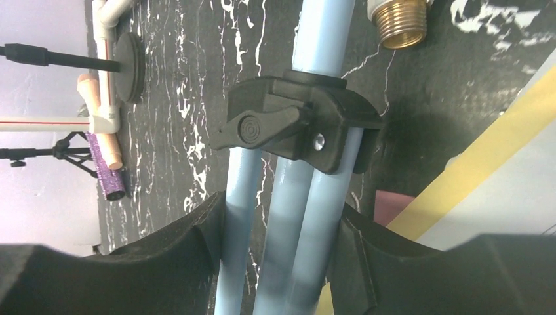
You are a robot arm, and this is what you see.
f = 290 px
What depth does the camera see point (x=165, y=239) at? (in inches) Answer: roughly 3.1 in
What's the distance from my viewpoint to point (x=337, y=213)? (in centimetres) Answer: roughly 10.0 cm
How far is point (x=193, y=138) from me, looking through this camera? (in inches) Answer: roughly 12.4 in
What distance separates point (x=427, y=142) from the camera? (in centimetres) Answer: roughly 13.4 cm
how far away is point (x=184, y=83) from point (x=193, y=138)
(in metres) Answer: roughly 0.066 m
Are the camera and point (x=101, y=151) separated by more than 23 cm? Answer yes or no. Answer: yes
